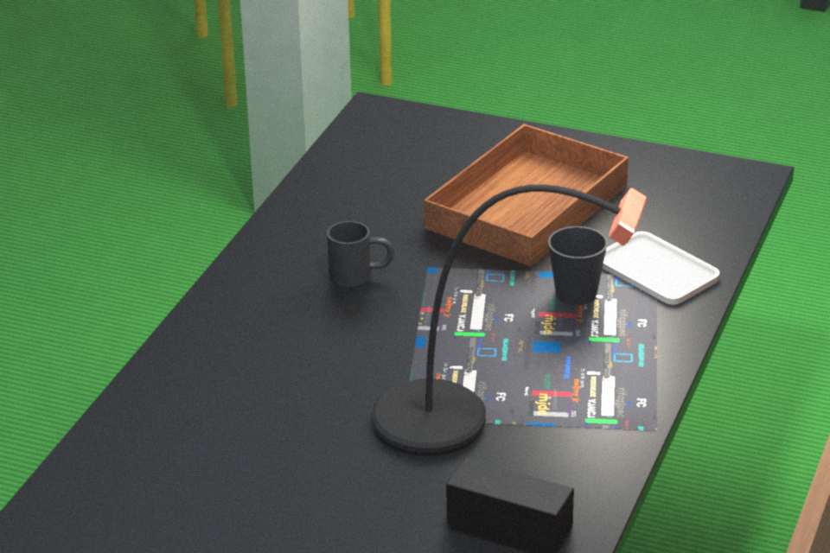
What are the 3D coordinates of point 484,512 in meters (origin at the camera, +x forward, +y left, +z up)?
(2.744, -0.090, -0.306)

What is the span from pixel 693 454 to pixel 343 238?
95.0 centimetres

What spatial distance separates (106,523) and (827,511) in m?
1.07

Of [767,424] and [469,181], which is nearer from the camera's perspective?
[469,181]

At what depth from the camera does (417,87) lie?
16.686 ft

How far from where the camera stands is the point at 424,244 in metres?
3.35

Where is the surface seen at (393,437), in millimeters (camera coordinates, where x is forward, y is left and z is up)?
(2912, 29, -222)

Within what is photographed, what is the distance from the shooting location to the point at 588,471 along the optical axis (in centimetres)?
287.0

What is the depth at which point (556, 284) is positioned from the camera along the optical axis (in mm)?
3201

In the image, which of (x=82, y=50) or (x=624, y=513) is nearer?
(x=624, y=513)

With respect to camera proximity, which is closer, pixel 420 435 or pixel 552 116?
pixel 420 435

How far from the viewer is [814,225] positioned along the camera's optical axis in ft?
14.89

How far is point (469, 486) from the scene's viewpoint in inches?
107.95

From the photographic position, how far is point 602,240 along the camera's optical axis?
3.19m

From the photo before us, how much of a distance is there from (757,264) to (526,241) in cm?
125.9

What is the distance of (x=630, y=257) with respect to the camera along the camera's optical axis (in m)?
3.31

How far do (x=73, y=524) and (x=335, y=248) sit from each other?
2.154 ft
